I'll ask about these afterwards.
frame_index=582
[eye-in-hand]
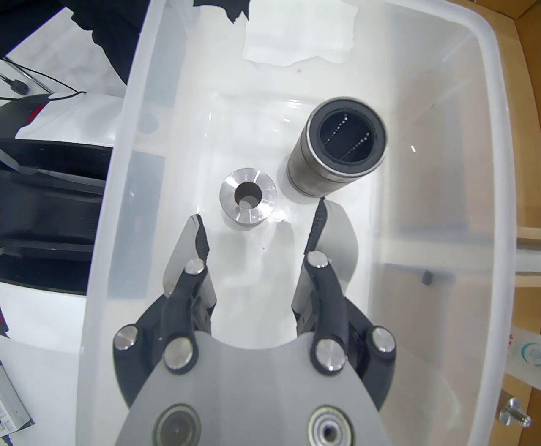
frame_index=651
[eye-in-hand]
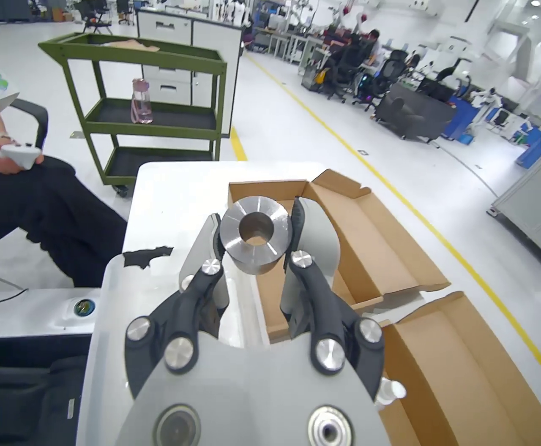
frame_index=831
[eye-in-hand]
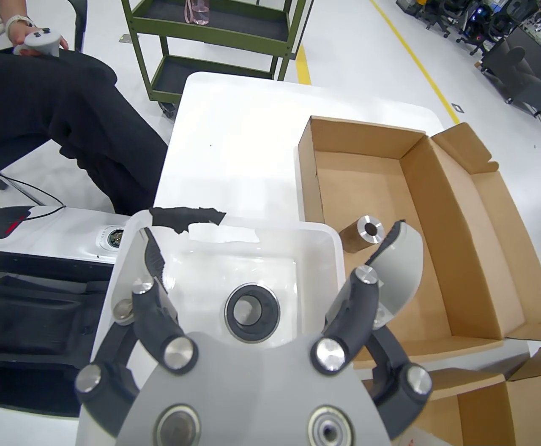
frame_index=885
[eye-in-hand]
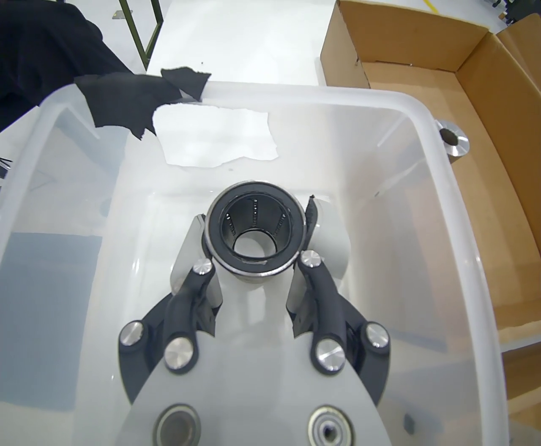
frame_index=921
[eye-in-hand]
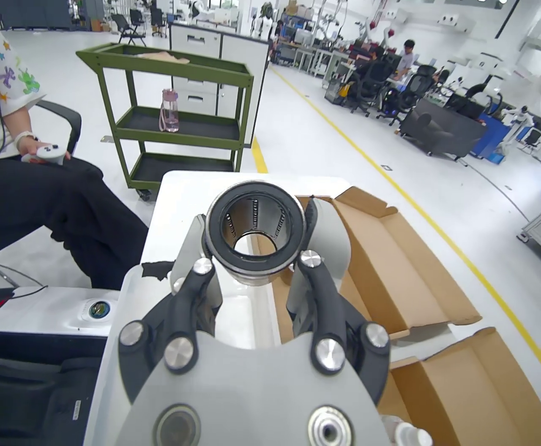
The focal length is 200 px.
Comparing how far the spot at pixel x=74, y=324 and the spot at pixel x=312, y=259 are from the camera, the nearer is the spot at pixel x=312, y=259.
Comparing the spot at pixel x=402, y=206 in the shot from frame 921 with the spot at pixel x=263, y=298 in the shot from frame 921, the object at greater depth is the spot at pixel x=402, y=206 in the shot from frame 921.
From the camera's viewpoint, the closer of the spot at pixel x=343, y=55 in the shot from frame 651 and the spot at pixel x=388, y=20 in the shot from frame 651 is the spot at pixel x=343, y=55 in the shot from frame 651.
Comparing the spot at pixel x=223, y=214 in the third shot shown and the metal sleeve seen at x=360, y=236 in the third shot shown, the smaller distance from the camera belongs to the spot at pixel x=223, y=214 in the third shot shown.
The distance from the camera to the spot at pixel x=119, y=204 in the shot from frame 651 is 1.229 m.
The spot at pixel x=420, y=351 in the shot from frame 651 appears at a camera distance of 0.286 m.
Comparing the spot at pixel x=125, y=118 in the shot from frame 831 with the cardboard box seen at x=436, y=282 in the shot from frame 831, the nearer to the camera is the cardboard box seen at x=436, y=282 in the shot from frame 831.
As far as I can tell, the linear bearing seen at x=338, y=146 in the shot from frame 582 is 0.150 m from the camera.
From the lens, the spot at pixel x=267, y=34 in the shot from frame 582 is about 0.132 m away.
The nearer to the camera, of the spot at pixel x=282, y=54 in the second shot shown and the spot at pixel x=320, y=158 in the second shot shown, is the spot at pixel x=320, y=158 in the second shot shown.
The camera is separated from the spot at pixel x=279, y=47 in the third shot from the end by 0.807 m.
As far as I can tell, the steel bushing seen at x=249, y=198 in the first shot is 0.144 m from the camera.
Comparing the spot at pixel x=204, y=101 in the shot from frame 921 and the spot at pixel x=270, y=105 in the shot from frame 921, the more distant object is the spot at pixel x=270, y=105 in the shot from frame 921.
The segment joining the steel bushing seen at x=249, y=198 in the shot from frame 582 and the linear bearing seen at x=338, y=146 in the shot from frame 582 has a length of 0.078 m.
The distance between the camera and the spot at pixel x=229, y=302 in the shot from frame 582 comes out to 0.176 m.
